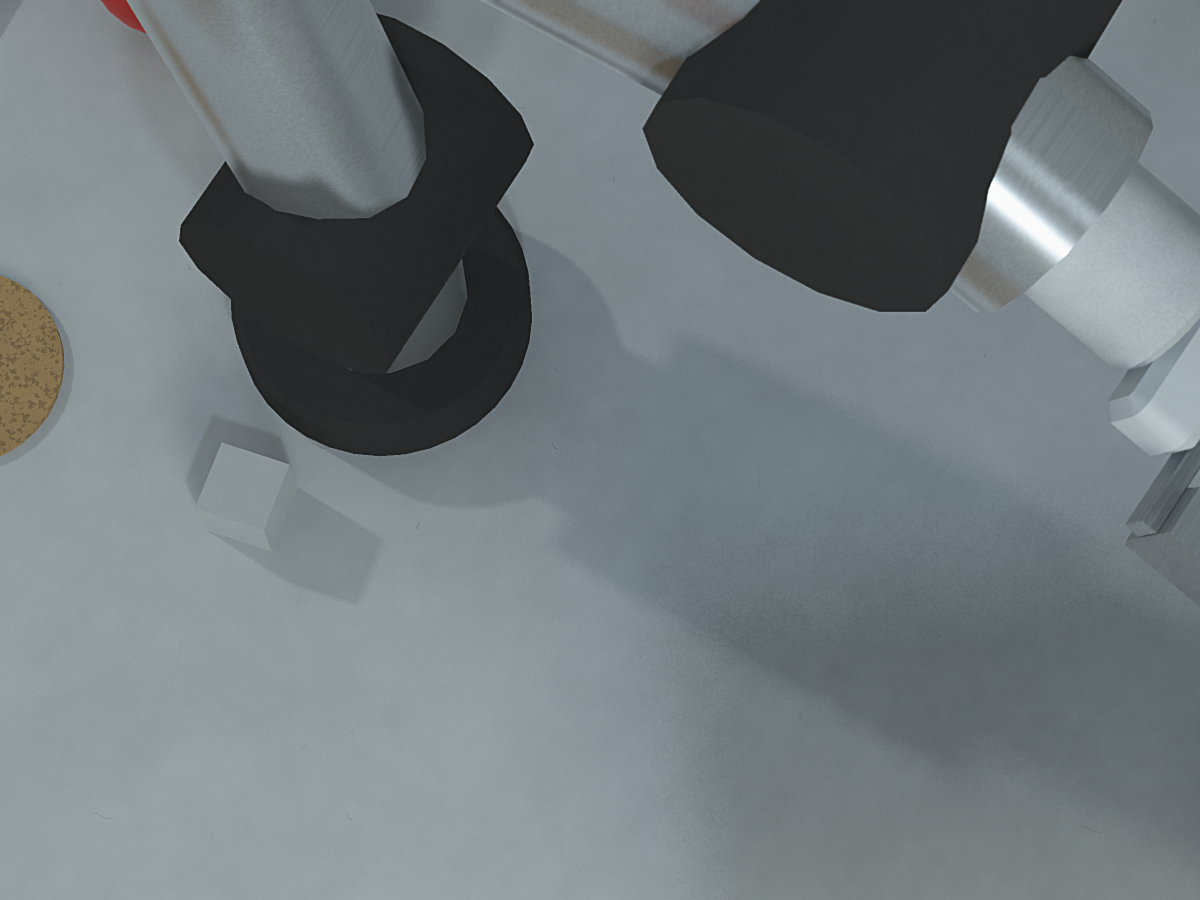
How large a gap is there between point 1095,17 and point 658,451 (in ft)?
1.53

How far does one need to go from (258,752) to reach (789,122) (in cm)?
53.1

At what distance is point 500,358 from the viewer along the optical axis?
48.30 inches

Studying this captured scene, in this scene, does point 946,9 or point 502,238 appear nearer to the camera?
point 946,9

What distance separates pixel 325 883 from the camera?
1188mm

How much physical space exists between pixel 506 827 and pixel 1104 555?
287mm

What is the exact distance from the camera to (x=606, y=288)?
1.27 metres

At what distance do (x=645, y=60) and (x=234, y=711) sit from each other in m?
0.49

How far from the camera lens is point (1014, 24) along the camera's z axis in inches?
30.93

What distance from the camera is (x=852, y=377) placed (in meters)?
1.26

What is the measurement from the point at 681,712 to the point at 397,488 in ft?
0.53

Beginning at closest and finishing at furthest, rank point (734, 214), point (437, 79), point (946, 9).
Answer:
point (946, 9)
point (734, 214)
point (437, 79)

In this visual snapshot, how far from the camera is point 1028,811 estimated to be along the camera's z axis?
1.19m

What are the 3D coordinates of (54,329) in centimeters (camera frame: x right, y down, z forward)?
(-24.6, -5.4, 126.7)

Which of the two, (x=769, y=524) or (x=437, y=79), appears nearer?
(x=437, y=79)

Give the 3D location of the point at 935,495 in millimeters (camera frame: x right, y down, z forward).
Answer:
(148, 20, 1241)

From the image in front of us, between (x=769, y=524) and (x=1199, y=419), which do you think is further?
(x=769, y=524)

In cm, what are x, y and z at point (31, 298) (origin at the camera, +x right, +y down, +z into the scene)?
(-25.7, -6.9, 127.2)

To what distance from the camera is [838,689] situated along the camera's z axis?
1.21 meters

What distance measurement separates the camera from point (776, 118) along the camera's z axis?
2.511 ft

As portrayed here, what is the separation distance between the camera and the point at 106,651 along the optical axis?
1222mm

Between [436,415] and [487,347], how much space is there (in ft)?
0.12

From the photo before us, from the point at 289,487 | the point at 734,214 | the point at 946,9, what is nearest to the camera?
the point at 946,9
